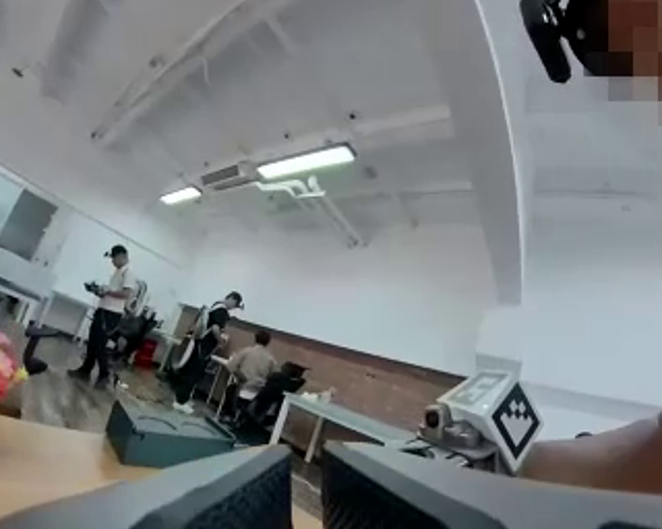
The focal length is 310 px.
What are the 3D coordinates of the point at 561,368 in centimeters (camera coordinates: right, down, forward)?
(203.8, 87.4, 235.5)

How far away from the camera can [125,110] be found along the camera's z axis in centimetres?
357.9

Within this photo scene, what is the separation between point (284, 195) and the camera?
4.33 meters

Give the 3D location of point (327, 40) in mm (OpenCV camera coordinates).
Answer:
(8, -1853, 2300)

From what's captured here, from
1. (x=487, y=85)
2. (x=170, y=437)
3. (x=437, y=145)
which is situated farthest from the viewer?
(x=437, y=145)

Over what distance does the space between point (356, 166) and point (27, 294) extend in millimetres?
3379

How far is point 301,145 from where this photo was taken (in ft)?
11.42

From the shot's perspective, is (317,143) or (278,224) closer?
(317,143)

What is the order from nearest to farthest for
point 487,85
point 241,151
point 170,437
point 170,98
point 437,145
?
point 170,437, point 487,85, point 437,145, point 170,98, point 241,151

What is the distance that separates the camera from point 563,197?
260.5cm

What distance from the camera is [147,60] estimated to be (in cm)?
292.2

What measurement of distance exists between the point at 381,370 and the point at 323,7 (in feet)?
11.35

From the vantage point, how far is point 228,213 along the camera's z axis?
5434 millimetres

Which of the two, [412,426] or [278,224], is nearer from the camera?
[412,426]

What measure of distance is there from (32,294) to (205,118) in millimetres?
2818

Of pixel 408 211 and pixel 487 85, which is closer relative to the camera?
pixel 487 85

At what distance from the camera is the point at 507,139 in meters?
1.23

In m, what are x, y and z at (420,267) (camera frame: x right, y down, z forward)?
(1.037, 0.030, 3.567)

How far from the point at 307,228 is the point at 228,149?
64.17 inches

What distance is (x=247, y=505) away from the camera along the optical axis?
57 mm

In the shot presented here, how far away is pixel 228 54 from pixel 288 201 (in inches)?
85.54

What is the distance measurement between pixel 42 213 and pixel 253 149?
16.761 feet

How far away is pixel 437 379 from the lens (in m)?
3.01
